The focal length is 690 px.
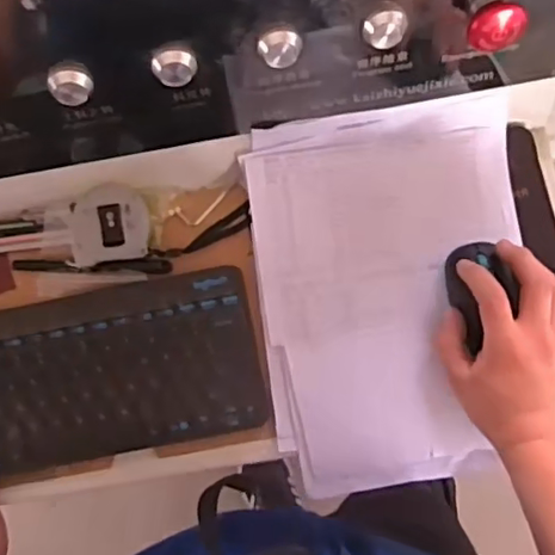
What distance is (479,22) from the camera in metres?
0.462

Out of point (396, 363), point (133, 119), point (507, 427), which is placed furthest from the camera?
point (133, 119)

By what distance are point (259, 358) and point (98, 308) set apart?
0.143 meters

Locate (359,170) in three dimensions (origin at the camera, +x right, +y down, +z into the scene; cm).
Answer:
(6.9, -9.0, 58.0)

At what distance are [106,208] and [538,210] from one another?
0.366 meters

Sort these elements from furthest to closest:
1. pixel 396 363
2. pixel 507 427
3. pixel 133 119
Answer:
pixel 133 119 → pixel 396 363 → pixel 507 427

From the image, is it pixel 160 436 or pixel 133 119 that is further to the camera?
pixel 133 119

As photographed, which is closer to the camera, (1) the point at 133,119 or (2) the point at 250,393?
(2) the point at 250,393

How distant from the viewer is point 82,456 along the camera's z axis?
584 mm

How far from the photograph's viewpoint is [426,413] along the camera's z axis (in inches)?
22.94

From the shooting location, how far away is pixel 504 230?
59.3 cm

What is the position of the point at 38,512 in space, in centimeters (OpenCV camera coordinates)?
(-47.3, 46.6, 137.1)

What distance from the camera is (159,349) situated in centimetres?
57.9

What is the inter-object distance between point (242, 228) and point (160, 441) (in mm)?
193

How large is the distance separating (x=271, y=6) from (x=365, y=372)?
0.991ft

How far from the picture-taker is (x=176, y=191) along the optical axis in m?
0.615

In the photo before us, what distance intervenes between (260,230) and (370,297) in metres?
0.109

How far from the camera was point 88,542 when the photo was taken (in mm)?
1385

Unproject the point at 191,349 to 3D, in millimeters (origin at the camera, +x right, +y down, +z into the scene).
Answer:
(-71, 59, 574)

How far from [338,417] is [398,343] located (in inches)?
3.16

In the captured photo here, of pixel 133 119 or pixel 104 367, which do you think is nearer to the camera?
pixel 104 367

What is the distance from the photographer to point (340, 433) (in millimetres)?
581

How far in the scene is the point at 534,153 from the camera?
599 millimetres
